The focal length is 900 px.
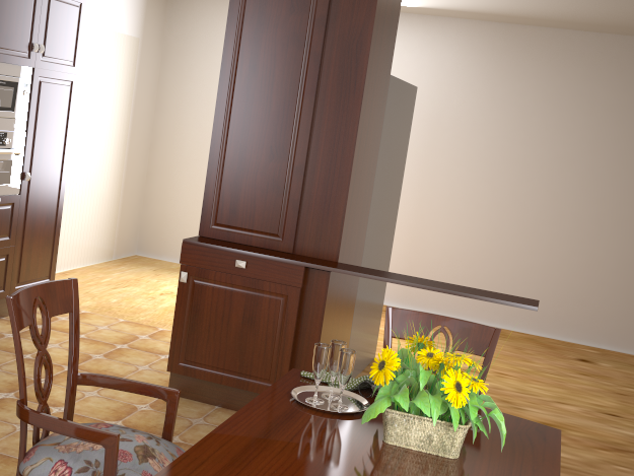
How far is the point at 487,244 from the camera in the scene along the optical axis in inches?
294

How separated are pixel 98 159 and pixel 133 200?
816 millimetres

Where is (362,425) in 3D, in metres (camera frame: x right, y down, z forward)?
(0.11, 0.45, 2.15)

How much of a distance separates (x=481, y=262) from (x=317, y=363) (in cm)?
542

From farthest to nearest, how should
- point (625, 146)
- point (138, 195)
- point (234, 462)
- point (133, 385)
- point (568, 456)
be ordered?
1. point (138, 195)
2. point (625, 146)
3. point (568, 456)
4. point (133, 385)
5. point (234, 462)

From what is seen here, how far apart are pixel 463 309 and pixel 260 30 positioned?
3.91 meters

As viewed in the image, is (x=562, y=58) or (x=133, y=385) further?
(x=562, y=58)

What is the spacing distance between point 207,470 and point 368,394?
2.44 ft

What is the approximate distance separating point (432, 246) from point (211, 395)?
3565 mm

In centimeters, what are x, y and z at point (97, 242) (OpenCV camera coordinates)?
(-187, 3, 756)

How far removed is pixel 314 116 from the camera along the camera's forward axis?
430 cm

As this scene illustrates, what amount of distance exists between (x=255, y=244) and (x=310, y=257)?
289 millimetres

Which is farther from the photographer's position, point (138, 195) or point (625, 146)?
point (138, 195)

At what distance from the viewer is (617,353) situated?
7.15 meters

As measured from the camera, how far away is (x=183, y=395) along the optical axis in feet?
14.7

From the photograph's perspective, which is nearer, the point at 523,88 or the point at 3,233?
the point at 3,233

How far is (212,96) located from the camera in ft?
26.2

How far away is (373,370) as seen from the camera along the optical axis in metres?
2.03

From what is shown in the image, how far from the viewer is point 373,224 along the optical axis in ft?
16.6

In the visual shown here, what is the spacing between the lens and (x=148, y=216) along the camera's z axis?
8.26 metres

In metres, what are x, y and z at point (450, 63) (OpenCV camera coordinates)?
(1.10, -1.44, 7.41)

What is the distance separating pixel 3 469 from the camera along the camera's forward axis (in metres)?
3.34

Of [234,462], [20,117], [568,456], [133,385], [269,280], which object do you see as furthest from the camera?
[20,117]
